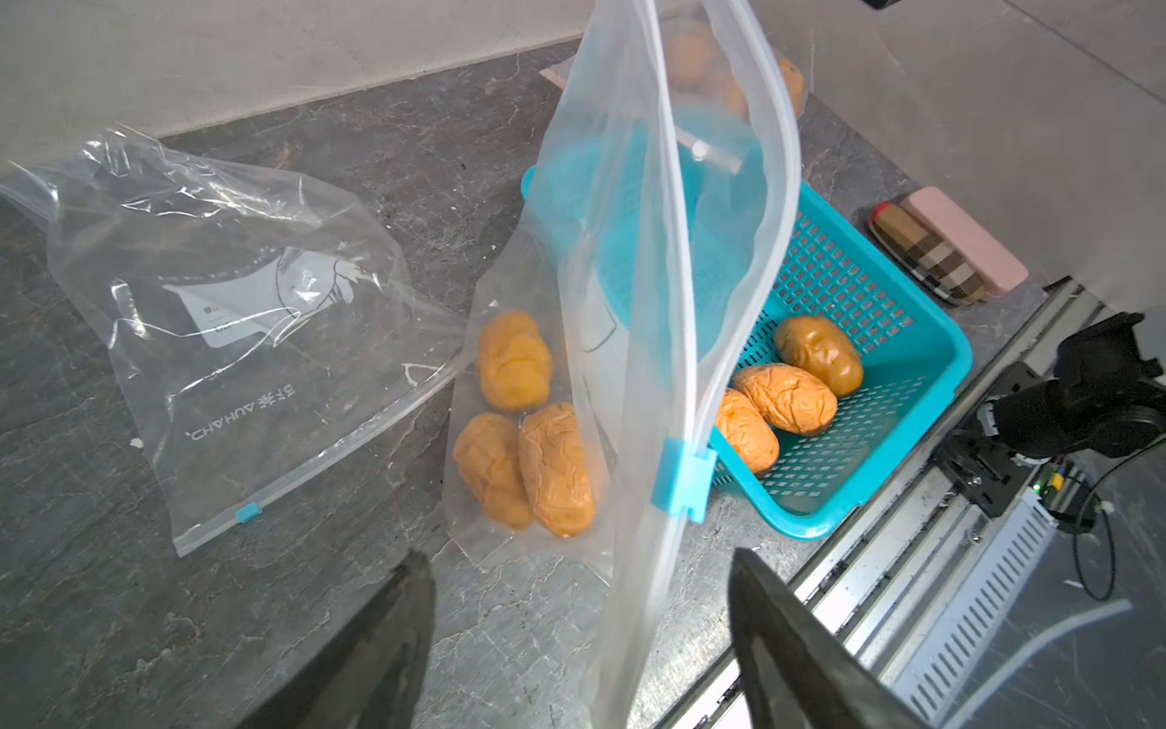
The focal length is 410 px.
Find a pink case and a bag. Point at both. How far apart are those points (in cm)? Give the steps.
Pink case: pixel (1002, 271), depth ~ 51.6 cm
Bag: pixel (232, 274), depth ~ 37.1 cm
Difference across the image ~ 85.3 cm
Depth difference = 51.6 - 37.1 = 14.5 cm
Total distance = sqrt(difference across the image**2 + depth difference**2) = sqrt(85.3**2 + 14.5**2) = 86.5 cm
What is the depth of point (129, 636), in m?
0.270
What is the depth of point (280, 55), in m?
0.484
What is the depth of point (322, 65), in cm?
51.4
